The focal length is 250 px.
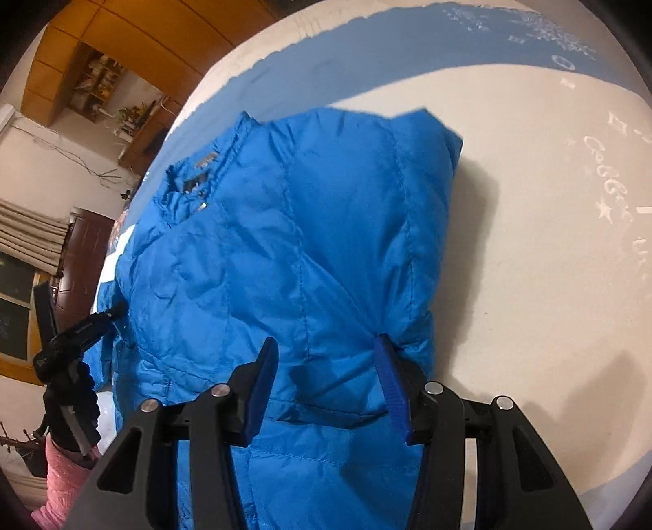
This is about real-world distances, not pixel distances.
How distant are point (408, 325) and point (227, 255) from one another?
129 millimetres

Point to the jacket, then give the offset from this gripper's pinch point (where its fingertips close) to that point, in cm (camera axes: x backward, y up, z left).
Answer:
[285,245], offset (-1.6, 5.5, 2.5)

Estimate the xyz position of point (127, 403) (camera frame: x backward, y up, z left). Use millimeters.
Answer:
(-214, -159, 252)

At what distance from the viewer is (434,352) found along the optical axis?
4.56 inches

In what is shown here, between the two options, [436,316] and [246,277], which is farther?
[246,277]

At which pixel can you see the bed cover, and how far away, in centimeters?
(530, 204), 10.6 centimeters

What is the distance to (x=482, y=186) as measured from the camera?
12.3 centimetres

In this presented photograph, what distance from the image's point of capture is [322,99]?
0.702ft

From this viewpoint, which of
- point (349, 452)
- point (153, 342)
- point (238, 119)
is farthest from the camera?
point (238, 119)

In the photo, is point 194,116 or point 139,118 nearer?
point 194,116

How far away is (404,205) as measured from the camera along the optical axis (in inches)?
4.18

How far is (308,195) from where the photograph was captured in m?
0.134

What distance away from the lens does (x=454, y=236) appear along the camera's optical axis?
12.6 cm

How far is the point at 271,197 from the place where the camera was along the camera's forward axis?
0.164 metres

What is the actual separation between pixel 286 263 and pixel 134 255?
296 millimetres

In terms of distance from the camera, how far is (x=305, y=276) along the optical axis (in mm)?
133

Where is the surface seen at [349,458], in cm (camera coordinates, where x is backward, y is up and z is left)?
(-10.6, -9.4, -1.2)

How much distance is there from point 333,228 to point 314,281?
1.12 inches

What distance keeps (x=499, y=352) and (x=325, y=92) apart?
276 millimetres
